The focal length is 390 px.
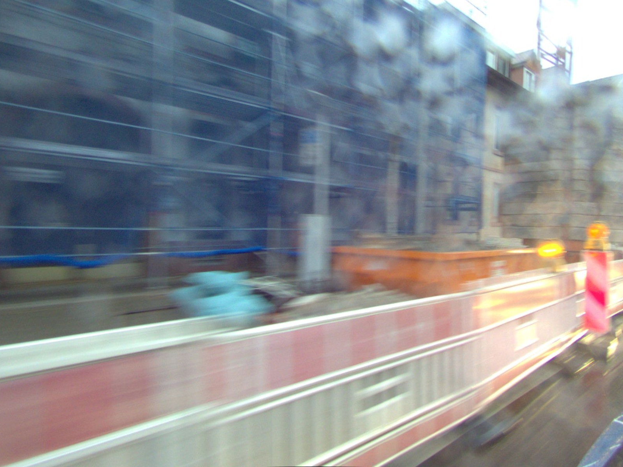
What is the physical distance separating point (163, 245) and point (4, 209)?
9.57 ft

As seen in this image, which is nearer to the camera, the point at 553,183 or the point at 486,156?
the point at 553,183

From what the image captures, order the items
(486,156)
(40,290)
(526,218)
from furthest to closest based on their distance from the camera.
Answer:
(486,156)
(526,218)
(40,290)

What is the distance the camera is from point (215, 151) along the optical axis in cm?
784

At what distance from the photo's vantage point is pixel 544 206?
33.9ft

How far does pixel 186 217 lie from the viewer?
9.22 meters

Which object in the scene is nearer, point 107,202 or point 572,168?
point 107,202

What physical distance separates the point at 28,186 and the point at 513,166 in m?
11.8

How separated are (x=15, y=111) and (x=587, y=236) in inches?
513

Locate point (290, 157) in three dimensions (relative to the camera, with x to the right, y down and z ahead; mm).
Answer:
(-550, -1926, 10188)

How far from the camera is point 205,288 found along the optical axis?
587 centimetres

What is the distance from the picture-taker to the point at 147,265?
28.5 feet

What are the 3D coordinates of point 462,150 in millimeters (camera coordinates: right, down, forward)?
(6774, -3589, 17212)

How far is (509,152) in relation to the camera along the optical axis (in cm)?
1113

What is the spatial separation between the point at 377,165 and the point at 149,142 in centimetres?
841

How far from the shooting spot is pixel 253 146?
10287mm

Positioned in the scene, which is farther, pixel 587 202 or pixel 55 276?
pixel 587 202

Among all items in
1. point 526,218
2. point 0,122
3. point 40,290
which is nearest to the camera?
point 0,122

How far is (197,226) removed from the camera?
916 centimetres

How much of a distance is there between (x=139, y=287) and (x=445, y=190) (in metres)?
12.9

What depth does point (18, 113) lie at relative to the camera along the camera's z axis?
718 centimetres

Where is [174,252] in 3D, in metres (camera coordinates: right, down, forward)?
(-2.60, 0.35, 7.35)

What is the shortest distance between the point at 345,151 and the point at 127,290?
782cm
